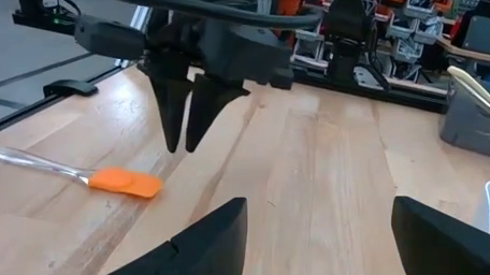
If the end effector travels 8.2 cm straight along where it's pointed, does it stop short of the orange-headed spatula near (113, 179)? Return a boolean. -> true
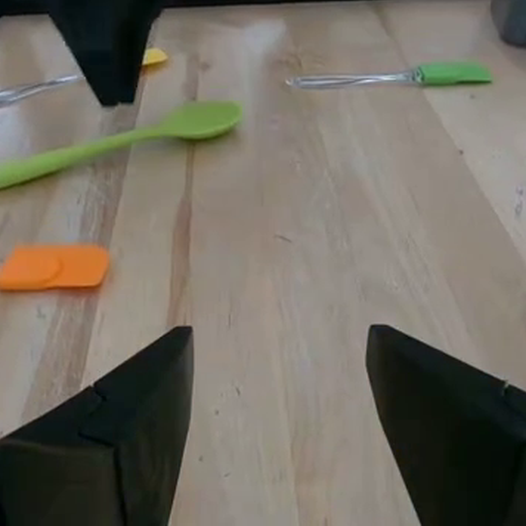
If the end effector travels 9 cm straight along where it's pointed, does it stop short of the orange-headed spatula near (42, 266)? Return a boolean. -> true
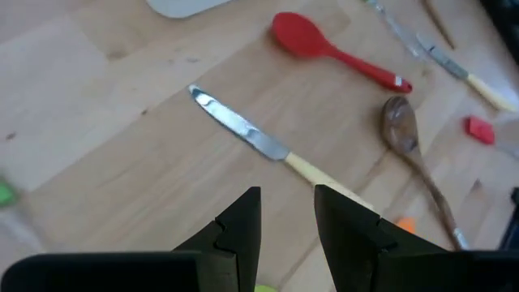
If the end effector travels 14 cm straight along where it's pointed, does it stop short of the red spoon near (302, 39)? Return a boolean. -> true
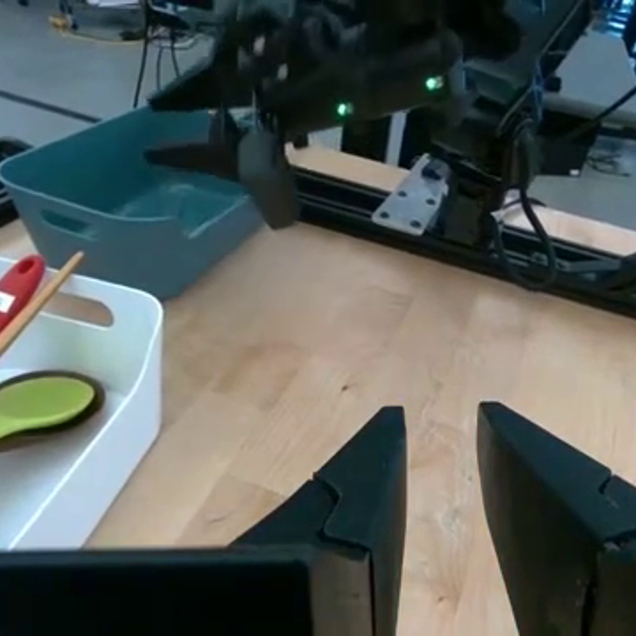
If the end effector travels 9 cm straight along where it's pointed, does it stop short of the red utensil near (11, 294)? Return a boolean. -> true
